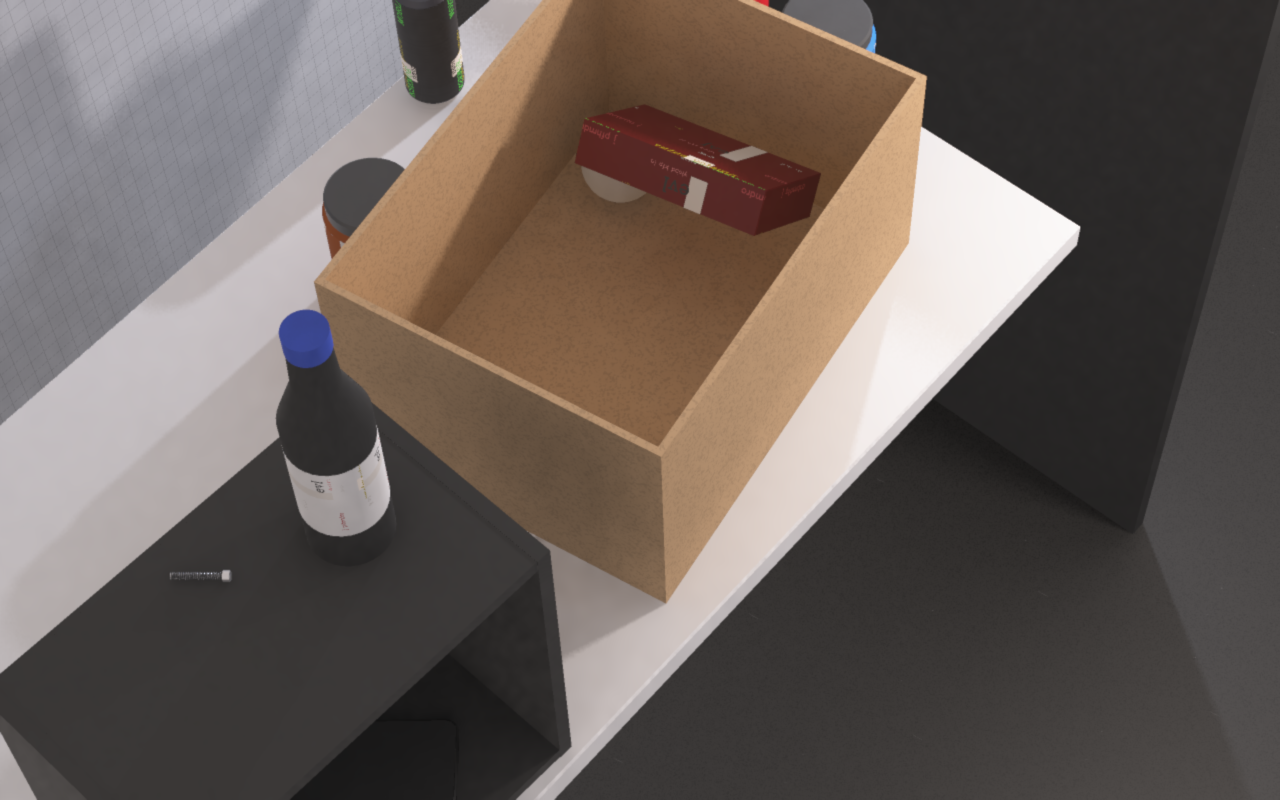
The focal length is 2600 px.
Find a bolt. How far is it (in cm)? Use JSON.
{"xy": [222, 575], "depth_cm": 168.8}
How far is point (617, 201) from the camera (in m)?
2.202
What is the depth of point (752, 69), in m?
2.120
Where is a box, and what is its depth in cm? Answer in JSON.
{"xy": [697, 169], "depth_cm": 204.1}
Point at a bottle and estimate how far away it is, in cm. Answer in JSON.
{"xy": [332, 448], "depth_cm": 157.9}
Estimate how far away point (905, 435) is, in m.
3.130
